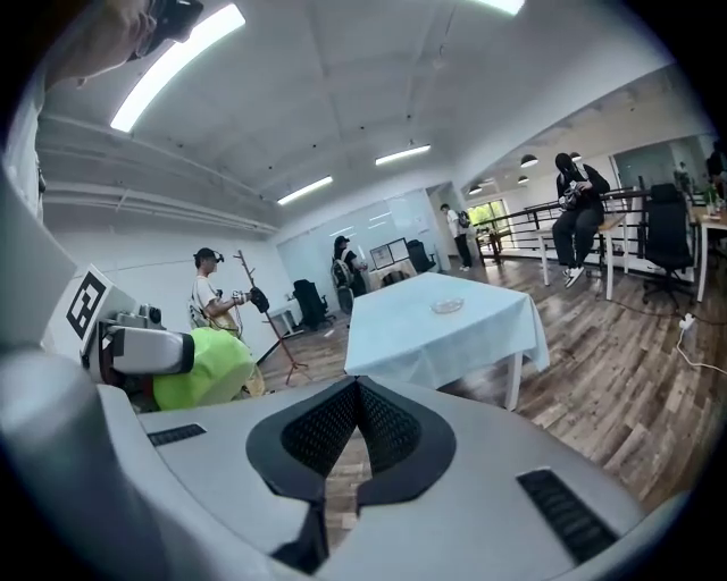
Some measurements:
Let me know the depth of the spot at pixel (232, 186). about 2.50m
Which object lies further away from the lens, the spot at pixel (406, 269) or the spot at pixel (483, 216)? the spot at pixel (483, 216)
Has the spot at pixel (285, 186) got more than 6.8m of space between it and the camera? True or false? false
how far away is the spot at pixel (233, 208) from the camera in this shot about 2.91m
